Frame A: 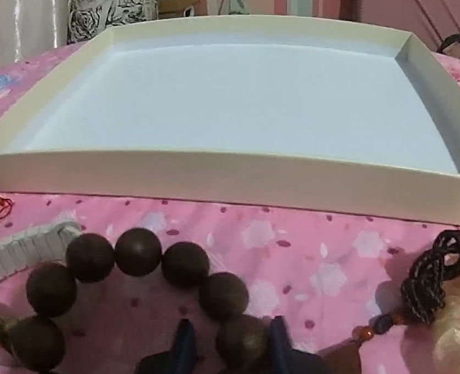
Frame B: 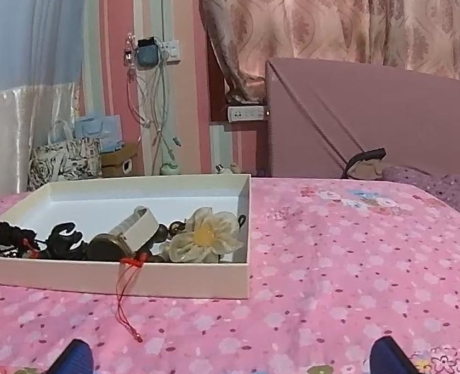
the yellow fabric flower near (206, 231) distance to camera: 30.1 cm
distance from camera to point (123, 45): 126.6 cm
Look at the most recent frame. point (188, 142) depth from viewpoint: 138.5 cm
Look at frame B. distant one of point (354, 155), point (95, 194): point (354, 155)
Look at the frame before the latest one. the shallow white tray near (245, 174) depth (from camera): 15.1 cm
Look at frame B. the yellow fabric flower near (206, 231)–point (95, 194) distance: 27.0 cm
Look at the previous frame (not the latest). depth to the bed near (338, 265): 13.8 cm
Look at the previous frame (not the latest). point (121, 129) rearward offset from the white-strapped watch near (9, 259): 9.6 cm
